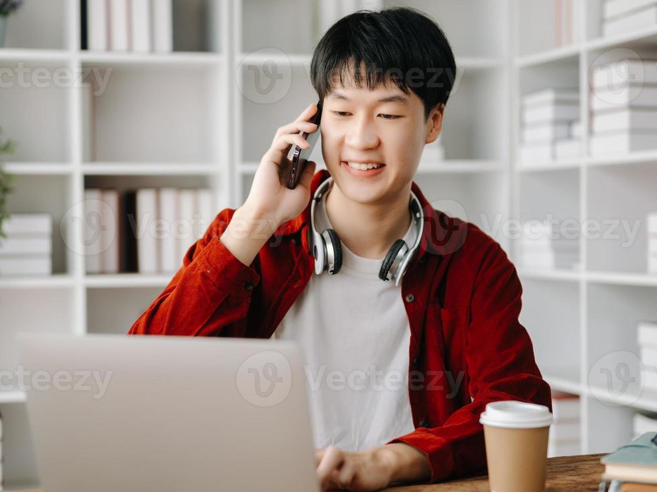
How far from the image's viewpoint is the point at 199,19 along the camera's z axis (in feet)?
12.0

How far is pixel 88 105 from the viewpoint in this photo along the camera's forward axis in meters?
3.39

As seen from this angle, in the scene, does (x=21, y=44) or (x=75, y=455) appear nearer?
(x=75, y=455)

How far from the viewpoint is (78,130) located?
3.23 metres

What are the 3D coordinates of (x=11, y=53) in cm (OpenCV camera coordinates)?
(-106, -64, 315)

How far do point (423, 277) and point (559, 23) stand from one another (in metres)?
2.22

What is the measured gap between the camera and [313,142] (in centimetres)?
178

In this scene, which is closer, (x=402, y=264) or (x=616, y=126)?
(x=402, y=264)

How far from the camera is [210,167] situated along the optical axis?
11.0 feet

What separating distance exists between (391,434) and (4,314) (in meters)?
2.16

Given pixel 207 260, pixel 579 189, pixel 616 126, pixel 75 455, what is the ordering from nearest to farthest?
pixel 75 455 → pixel 207 260 → pixel 616 126 → pixel 579 189

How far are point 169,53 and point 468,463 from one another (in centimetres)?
232

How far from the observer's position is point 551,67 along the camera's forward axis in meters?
3.70

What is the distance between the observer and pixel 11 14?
3449mm

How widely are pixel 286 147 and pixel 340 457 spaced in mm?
720

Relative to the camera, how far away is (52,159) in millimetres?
3515

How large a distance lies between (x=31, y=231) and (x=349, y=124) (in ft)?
6.03

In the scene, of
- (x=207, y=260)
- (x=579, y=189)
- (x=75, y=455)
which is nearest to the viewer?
(x=75, y=455)

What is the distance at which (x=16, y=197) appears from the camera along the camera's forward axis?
11.3 feet

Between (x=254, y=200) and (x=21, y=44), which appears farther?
(x=21, y=44)

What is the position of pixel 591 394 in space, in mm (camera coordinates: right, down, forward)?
(909, 515, 3288)

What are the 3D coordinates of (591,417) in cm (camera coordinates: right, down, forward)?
(92, 60, 332)

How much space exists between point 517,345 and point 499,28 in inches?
93.6
